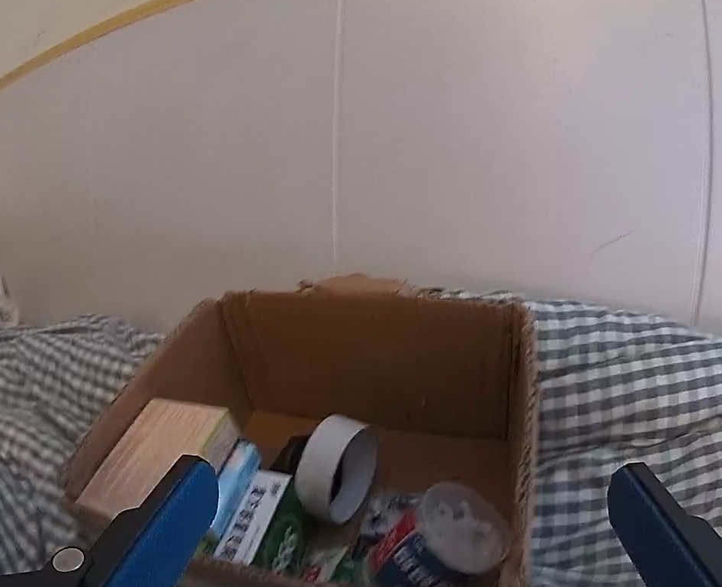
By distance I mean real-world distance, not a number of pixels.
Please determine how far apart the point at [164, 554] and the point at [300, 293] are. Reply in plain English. Estimated: 30.2 centimetres.
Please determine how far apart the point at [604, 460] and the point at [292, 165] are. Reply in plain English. Estimated: 42.9 centimetres.
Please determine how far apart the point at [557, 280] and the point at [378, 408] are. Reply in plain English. Estimated: 22.1 centimetres.
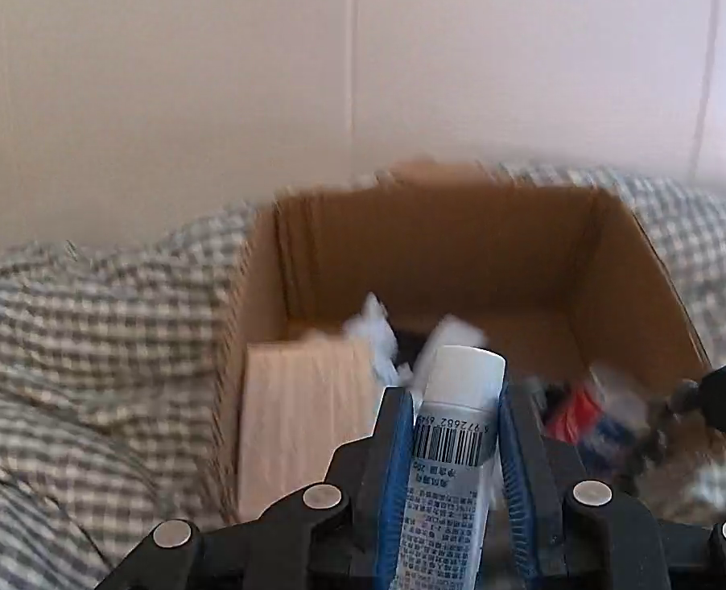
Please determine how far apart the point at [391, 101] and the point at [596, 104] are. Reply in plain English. Estimated: 21.3 centimetres.
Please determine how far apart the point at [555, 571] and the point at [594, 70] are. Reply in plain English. Estimated: 49.7 centimetres.
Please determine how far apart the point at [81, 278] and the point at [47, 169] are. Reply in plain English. Estimated: 16.7 centimetres.
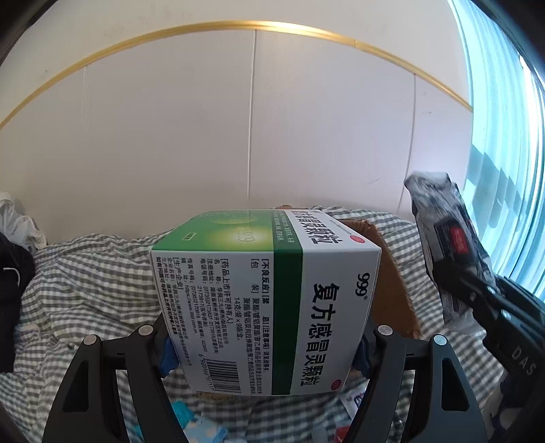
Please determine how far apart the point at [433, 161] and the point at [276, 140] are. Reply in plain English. Estimated: 45.8 centimetres.
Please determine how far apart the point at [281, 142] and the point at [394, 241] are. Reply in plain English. Estimated: 31.5 centimetres.
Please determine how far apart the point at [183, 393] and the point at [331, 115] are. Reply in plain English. Estimated: 57.4 centimetres.
